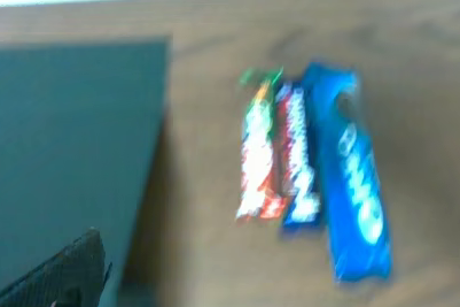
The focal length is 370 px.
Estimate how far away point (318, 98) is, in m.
0.329
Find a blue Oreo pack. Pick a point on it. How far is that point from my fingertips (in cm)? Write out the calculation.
Where the fingertips would meet: pixel (279, 256), depth ≈ 9.5 cm
Blue Oreo pack: pixel (345, 161), depth ≈ 29.8 cm
Forward = object depth - fingertip depth = 29.8 - 9.5 = 20.3 cm
Right of the fingertips ≈ 5.3 cm
Down from the fingertips ≈ -0.2 cm
Total distance = √(forward² + right² + down²) = √(20.3² + 5.3² + (-0.2)²) = 21.0 cm
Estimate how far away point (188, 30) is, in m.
0.398
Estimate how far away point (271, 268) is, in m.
0.304
